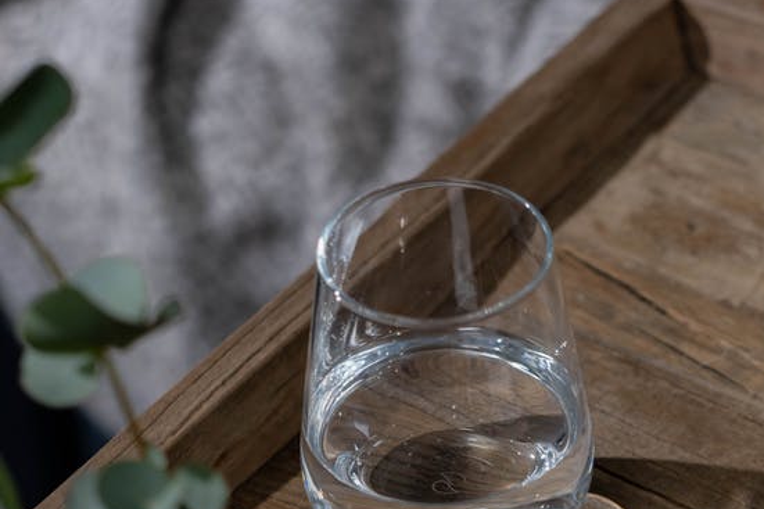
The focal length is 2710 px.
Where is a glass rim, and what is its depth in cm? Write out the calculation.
Location: (418, 189)
Edges: (315, 261), (552, 242)
Apparent size = √((552 − 315)² + (261 − 242)²) = 238 px
True size ≈ 6.6 cm
Distance from the camera = focal length × true size / apparent size = 2710 × 6.6 / 238 = 75.2 cm
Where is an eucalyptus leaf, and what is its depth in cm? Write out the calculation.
Location: (72, 325)
Edges: (24, 318), (146, 332)
Apparent size = √((146 − 24)² + (332 − 318)²) = 123 px
True size ≈ 2.8 cm
Distance from the camera = focal length × true size / apparent size = 2710 × 2.8 / 123 = 61.7 cm
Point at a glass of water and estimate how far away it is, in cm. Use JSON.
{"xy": [441, 383], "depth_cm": 79.0}
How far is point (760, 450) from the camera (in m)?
0.828
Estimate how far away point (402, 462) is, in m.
0.785
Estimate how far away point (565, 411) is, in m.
0.784
